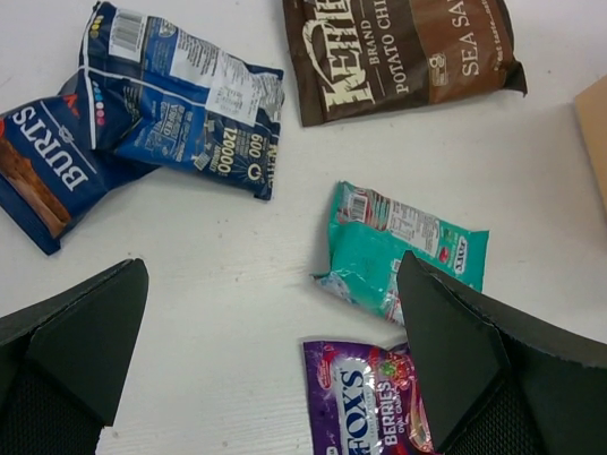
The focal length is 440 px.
How far does the camera sit from the purple packet at pixel [370, 418]? Reply in plain English. That's 39.6 centimetres.
What depth would a depth sensor at the camera report for the brown chip bag at pixel [399, 43]? Reply in plain English. The depth is 49.2 centimetres.
Need depth of the teal packet at pixel [369, 256] from the camera. Reply in plain English. Its depth is about 41.4 centimetres.
